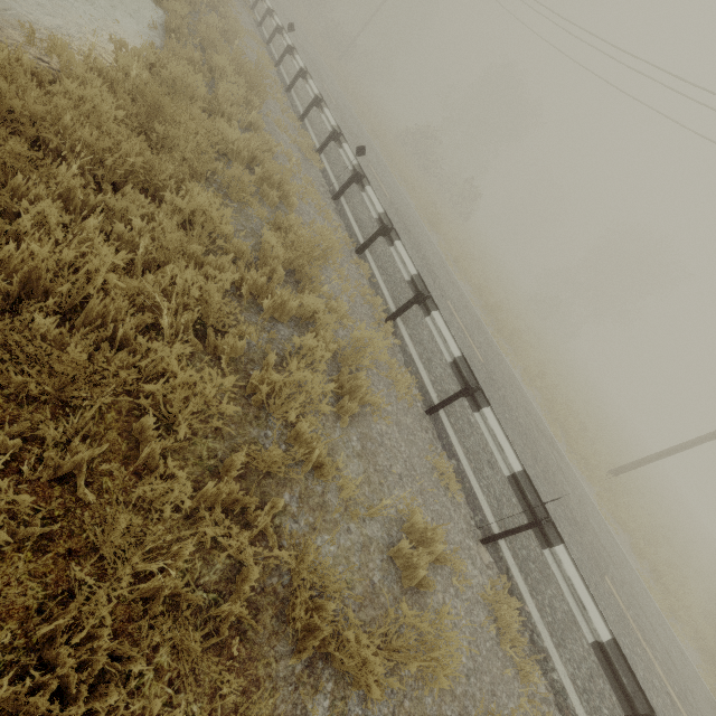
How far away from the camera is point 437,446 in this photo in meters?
5.68

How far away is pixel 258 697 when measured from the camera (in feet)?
7.64

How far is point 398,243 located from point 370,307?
66.7 inches

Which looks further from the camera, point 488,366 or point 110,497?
point 488,366

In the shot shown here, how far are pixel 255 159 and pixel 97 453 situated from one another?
599cm

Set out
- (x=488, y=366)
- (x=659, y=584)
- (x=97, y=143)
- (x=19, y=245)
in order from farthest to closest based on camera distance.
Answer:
1. (x=659, y=584)
2. (x=488, y=366)
3. (x=97, y=143)
4. (x=19, y=245)

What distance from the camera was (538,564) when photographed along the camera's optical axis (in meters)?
5.48

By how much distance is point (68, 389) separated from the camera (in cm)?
239

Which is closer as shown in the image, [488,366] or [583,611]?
[583,611]

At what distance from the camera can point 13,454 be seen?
2170mm

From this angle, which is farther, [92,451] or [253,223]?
[253,223]

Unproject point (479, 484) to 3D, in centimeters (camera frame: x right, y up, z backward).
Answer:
(191, -200, -564)

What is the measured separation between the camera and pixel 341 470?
385 centimetres

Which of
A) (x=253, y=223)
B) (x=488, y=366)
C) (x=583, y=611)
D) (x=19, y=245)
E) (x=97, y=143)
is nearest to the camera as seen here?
(x=19, y=245)

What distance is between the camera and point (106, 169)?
3805 millimetres

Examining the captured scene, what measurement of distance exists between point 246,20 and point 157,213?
1581cm

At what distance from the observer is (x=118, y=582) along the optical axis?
2.00 m

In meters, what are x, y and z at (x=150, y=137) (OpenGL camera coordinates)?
(-2.71, 2.89, -4.68)

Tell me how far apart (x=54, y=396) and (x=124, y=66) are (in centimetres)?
525

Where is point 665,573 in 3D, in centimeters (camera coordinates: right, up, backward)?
(958, -672, -1116)

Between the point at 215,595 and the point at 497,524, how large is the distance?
4276mm
